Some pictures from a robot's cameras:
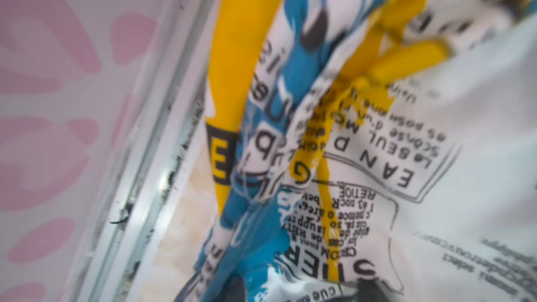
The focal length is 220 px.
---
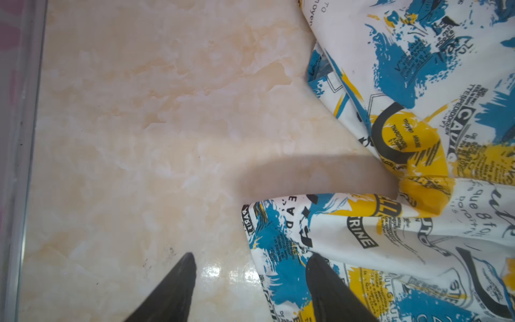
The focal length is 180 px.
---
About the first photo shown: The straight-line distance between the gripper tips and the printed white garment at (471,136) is 8.2 centimeters.
